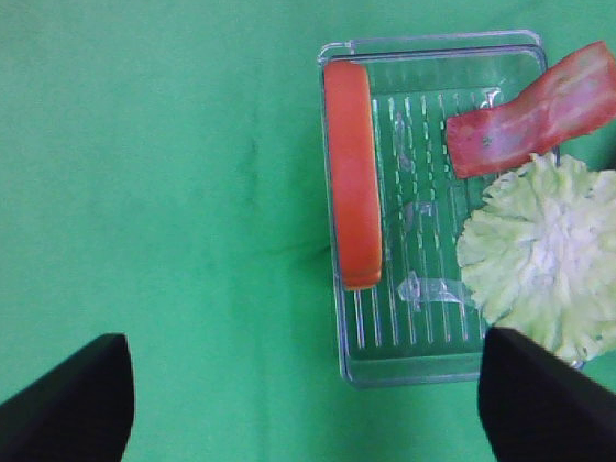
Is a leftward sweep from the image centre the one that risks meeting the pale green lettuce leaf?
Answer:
No.
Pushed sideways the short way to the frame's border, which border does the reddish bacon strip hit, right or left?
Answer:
Right.
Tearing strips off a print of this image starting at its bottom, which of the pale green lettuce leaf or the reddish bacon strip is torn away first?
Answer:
The pale green lettuce leaf.
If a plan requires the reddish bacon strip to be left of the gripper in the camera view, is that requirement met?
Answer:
No.
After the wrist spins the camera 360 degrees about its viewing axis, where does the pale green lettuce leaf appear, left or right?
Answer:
Right.
